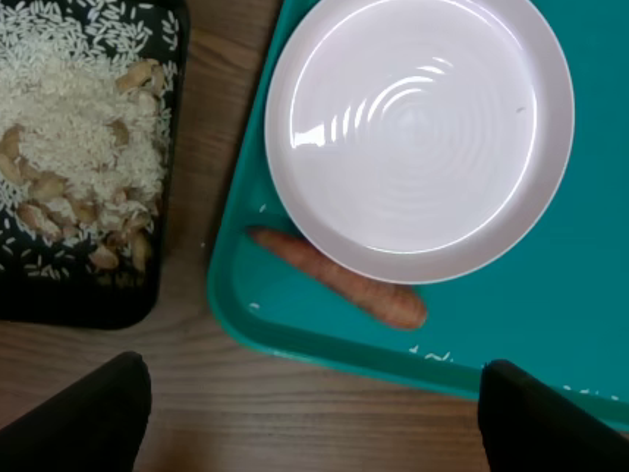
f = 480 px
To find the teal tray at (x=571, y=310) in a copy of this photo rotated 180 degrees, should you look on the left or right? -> left
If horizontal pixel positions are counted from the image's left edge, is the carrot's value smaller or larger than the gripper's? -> larger
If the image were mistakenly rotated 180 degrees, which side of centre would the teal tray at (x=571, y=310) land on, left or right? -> left
